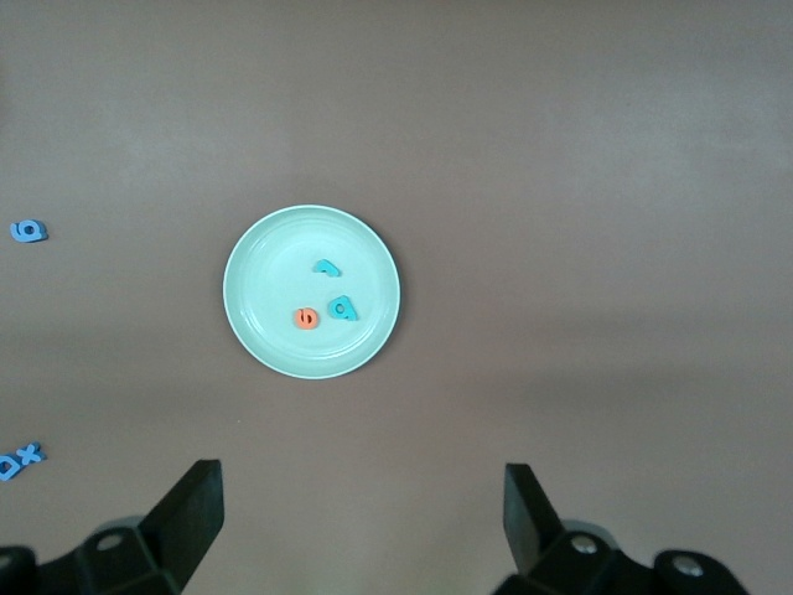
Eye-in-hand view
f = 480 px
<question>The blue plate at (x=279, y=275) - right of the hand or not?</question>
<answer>nope</answer>
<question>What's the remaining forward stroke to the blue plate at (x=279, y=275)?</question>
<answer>Approx. 0.40 meters.</answer>
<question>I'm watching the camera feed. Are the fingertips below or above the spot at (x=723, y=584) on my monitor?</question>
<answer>Above.</answer>
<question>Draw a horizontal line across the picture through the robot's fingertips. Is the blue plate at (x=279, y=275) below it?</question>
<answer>Nope.</answer>
